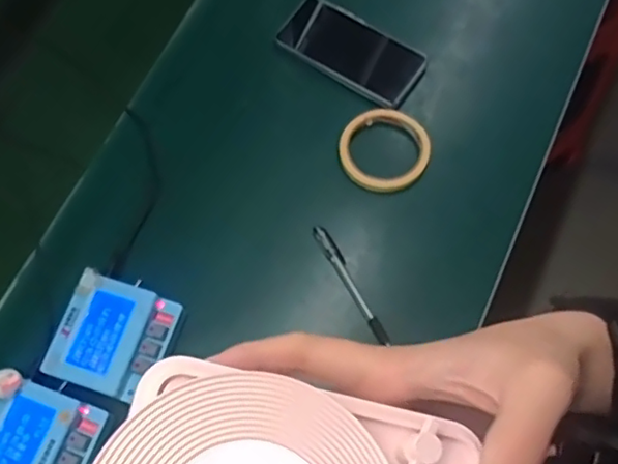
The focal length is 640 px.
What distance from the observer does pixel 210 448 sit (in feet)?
0.63

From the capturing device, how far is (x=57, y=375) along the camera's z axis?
0.56 m

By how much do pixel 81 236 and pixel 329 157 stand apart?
0.896 ft

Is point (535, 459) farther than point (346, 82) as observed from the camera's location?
No

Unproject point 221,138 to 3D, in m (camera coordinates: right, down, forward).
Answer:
(-0.097, -0.103, 0.703)

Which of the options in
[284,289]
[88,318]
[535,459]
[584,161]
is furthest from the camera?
[584,161]

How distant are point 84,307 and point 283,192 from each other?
233 millimetres

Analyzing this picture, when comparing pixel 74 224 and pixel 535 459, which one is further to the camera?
pixel 74 224

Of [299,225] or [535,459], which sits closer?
[535,459]

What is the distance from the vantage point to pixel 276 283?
0.64 m

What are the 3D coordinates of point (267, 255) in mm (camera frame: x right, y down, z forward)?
(-43, 24, 651)

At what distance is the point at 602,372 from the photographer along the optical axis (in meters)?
0.27

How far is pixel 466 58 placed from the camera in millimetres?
747

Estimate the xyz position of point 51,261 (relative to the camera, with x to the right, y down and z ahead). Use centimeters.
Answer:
(-25.9, 3.0, 62.9)

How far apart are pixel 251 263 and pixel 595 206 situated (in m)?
1.14

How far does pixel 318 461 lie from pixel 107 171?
0.53 m

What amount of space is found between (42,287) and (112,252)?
0.250ft

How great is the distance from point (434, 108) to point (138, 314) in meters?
0.39

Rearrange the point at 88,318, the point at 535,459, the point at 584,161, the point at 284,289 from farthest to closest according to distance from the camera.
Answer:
the point at 584,161 > the point at 284,289 > the point at 88,318 > the point at 535,459

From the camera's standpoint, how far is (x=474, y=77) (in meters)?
0.74

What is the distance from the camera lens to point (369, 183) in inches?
26.51

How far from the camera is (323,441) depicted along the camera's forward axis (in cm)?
20.3

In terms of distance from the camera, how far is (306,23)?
2.460ft
